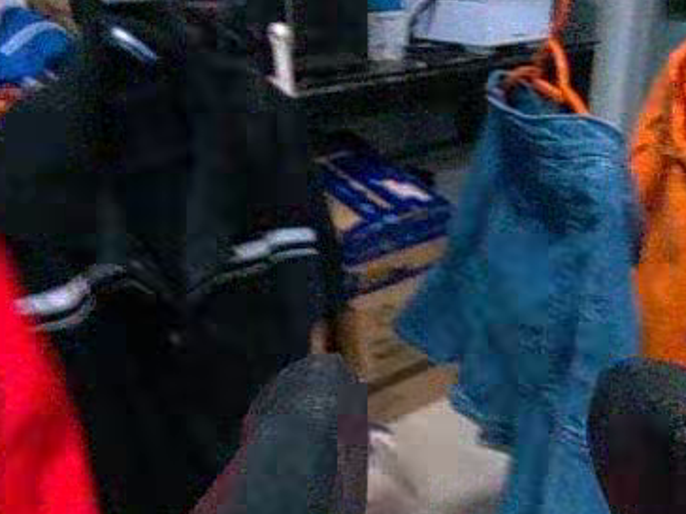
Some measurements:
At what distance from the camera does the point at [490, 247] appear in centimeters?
72.3 centimetres.
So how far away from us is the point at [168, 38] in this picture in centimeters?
68.9 centimetres.
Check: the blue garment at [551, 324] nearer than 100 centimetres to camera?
Yep.
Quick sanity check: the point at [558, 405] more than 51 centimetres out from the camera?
Yep.
